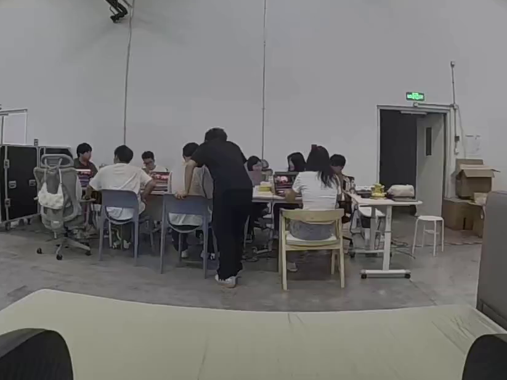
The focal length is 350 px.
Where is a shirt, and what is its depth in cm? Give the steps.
Location: (219, 157)
Endpoints: (208, 141), (239, 189)
Apparent size = sqrt((239 - 208)^2 + (189 - 141)^2) = 57 px
True size: about 52.5 cm
Depth = focal length * true size / apparent size = 350 * 52.5 / 57 = 322.4 cm
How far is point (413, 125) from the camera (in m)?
6.845
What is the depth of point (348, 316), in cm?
131.1
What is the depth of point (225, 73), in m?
6.036
